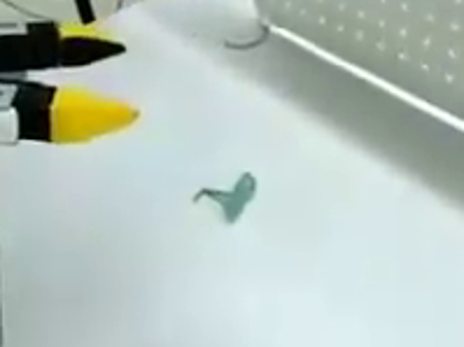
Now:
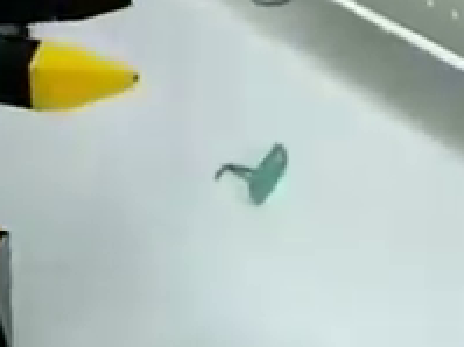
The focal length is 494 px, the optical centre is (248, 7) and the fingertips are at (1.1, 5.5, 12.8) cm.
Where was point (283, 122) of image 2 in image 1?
[253, 153]
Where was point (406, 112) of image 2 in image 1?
[363, 144]
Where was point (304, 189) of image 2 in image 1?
[272, 212]
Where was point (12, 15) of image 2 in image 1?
[26, 67]
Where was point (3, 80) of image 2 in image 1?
[27, 119]
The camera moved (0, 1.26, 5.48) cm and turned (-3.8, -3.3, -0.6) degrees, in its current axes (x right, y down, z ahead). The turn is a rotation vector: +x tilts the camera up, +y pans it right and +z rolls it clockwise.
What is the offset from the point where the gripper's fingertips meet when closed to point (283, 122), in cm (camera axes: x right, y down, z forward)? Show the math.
In image 1: (253, 153)
Lens distortion: small
With the camera's turn undone = (253, 153) rotated by (3.8, 3.3, 0.6) degrees = (280, 118)
Shift in y = 118 - 122 = -4 px, too small to triangulate
Depth: about 37.3 cm
Right of the camera: about 2.7 cm
Down from the camera: about 8.9 cm
From the fingertips = (right, down, depth) - fingertips = (2.7, 8.9, 37.3) - (1.1, 5.5, 12.8) = (1.6, 3.4, 24.5) cm
Between the fingers? no
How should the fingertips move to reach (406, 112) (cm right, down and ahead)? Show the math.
In image 1: (363, 144)
Lens distortion: too large to triangulate
Depth: about 35.9 cm
Right of the camera: about 12.2 cm
Down from the camera: about 8.1 cm
From the fingertips = (right, down, depth) - fingertips = (12.2, 8.1, 35.9) - (1.1, 5.5, 12.8) = (11.1, 2.6, 23.1) cm
Between the fingers? no
